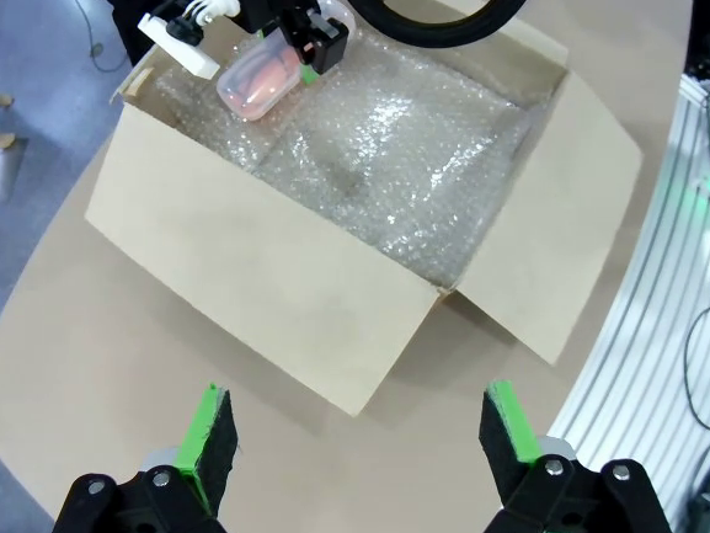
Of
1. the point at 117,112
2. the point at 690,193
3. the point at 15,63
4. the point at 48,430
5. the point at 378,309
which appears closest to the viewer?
the point at 378,309

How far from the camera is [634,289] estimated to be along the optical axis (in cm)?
56.5

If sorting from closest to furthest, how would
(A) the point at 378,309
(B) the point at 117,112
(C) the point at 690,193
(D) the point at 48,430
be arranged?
(A) the point at 378,309
(D) the point at 48,430
(C) the point at 690,193
(B) the point at 117,112

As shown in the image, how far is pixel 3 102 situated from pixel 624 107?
2.402 meters

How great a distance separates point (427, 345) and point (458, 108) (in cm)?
25.6

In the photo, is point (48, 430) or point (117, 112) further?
point (117, 112)

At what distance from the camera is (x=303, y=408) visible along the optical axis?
0.412 m

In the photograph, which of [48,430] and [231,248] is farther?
[48,430]

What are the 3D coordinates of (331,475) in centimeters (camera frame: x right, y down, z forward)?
(-2.1, 20.1, 39.7)

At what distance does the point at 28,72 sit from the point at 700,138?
8.453 feet

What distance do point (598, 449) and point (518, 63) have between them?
50.3cm

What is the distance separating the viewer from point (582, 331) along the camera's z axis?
42.0 centimetres

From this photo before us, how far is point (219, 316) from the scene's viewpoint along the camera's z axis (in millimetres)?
371

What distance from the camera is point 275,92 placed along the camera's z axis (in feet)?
1.456

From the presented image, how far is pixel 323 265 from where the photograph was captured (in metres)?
0.344

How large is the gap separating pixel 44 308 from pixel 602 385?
0.728 metres

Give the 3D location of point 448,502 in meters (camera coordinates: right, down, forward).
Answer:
(0.093, 0.230, 0.388)

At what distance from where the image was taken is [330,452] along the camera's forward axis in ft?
1.319

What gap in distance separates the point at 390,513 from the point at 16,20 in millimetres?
2945

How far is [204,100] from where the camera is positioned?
437 millimetres

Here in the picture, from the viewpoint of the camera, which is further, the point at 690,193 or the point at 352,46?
the point at 690,193

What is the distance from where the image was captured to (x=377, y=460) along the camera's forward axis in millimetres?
399

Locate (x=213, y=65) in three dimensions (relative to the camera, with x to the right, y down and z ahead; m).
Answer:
(-0.108, -0.156, 0.310)
